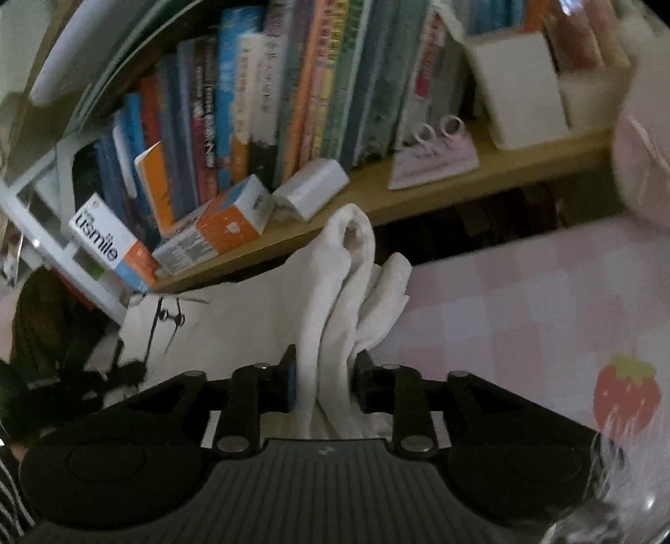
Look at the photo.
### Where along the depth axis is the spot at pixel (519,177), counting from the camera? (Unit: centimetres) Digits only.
16.0

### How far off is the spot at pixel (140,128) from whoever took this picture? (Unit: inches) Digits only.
10.5

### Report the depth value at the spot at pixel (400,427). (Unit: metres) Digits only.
0.060

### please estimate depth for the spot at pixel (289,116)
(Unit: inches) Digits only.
9.5

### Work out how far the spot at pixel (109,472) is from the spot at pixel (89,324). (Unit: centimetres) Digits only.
67.5

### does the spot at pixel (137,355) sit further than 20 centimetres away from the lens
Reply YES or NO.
YES

